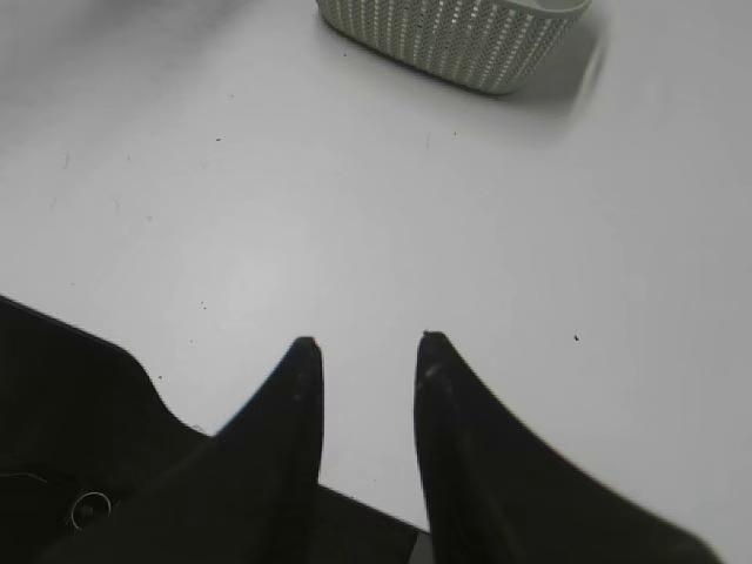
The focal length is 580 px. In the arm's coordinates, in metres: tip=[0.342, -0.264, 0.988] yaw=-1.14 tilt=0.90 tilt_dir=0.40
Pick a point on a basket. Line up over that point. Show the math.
Basket: pixel (452, 35)
Where the gripper would land: (350, 484)
Error right in the image ≈ 0.066 m
Error up in the image ≈ 0.272 m
Image right, in the arm's axes = (cos(yaw), sin(yaw)) = (cos(-1.14), sin(-1.14)) = (0.418, -0.909)
Image up, in the arm's axes = (-sin(yaw), cos(yaw)) = (0.909, 0.418)
Move = error right × image right + error up × image up = 0.066 × (0.418, -0.909) + 0.272 × (0.909, 0.418) = (0.275, 0.054) m
Goal = tip + move = (0.342, -0.264) + (0.275, 0.054) = (0.617, -0.210) m
Distance to move = √(0.275² + 0.054²) = 0.280 m
Lined up before moving (within 0.02 m)? 0.280 ≥ 0.02, so no
